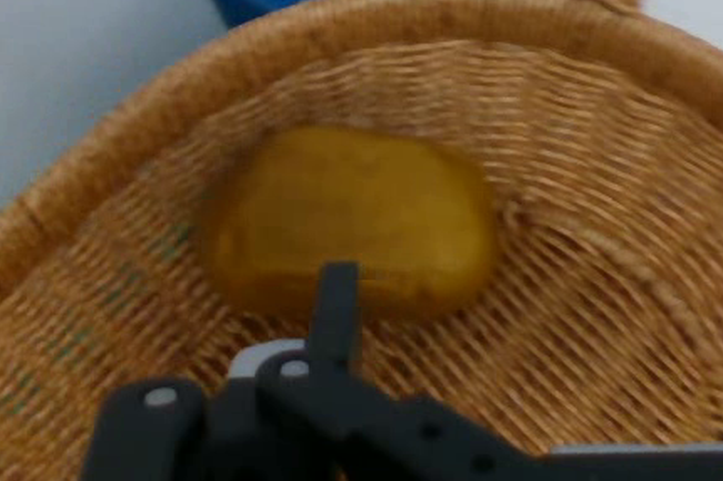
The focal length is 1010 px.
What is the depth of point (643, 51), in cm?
30.2
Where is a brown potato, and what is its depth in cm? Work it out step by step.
Pixel: (395, 205)
Endpoints: (200, 220), (494, 225)
Span in the image = √((494 − 200)² + (225 − 220)²) = 294 px
True span ≈ 9.1 cm
Distance = focal length × true span / span in the image = 1010 × 9.1 / 294 = 31.3 cm
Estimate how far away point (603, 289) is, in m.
0.33
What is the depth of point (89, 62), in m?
0.52
